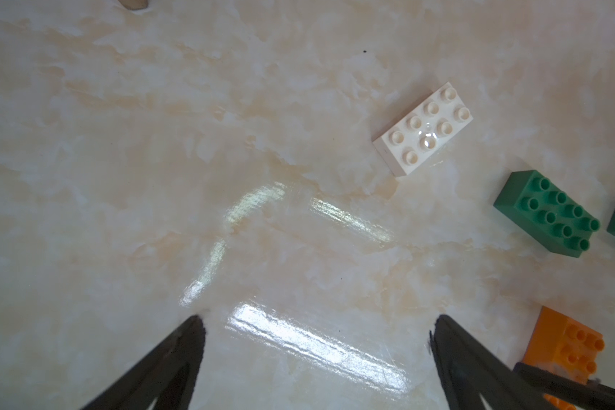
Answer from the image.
Query: What's the depth to the green brick at 539,208 (centimetres)? A rough figure will do.
Result: 18 cm
Query: width of the white lego brick at 437,119 (centimetres)? A rough figure will do.
Result: 3 cm
Query: Can you estimate how long the white lego brick at 437,119 is (centimetres)? A rough figure will do.
Result: 7 cm
